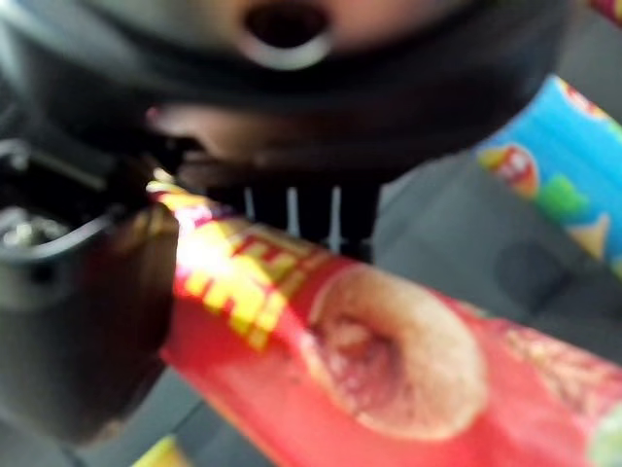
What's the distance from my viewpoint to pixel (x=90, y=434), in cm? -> 7.2 centimetres
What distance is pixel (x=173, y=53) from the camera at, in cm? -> 4.1 centimetres
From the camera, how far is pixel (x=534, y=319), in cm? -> 31.6 centimetres
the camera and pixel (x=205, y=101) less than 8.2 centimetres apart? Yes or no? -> yes
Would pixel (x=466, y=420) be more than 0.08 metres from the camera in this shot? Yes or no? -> no
